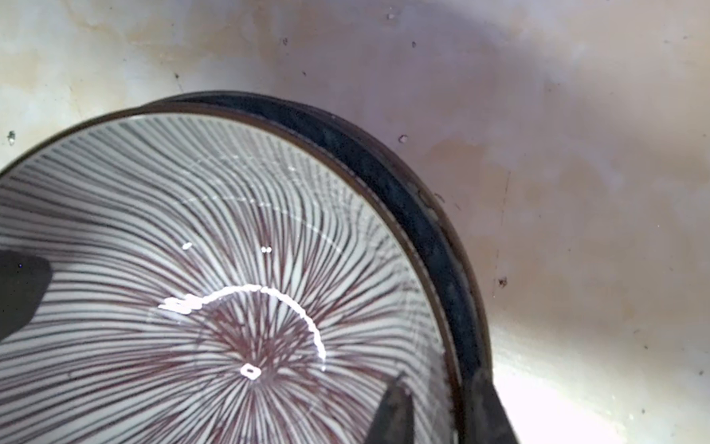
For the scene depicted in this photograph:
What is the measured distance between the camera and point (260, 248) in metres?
0.143

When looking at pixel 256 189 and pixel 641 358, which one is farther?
pixel 641 358

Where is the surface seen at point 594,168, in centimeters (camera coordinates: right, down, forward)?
(7.6, -1.6, 16.1)

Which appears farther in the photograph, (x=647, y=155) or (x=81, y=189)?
(x=647, y=155)

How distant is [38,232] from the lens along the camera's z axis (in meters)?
0.134

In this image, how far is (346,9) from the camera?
0.587ft

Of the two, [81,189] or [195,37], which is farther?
[195,37]

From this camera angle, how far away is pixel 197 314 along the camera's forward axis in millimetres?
152

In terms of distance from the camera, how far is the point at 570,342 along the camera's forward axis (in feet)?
0.560

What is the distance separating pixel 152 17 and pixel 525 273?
159 mm

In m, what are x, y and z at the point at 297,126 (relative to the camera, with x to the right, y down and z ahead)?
(-0.011, -0.019, 0.111)

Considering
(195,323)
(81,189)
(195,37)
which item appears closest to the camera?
(81,189)

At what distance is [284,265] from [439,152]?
6.4 cm

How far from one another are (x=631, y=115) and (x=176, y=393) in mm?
147

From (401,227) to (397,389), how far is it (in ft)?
0.082

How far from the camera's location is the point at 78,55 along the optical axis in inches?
8.41

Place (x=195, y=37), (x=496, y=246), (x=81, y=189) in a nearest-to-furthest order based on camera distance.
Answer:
(x=81, y=189), (x=496, y=246), (x=195, y=37)

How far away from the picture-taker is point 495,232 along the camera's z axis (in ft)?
0.569

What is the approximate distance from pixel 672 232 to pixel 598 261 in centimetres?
2.4

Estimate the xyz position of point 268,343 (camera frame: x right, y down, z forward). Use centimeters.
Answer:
(-2.1, 2.7, 15.0)

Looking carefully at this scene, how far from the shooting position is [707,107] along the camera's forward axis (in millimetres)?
148

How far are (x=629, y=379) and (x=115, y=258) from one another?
149mm

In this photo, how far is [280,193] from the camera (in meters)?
0.132
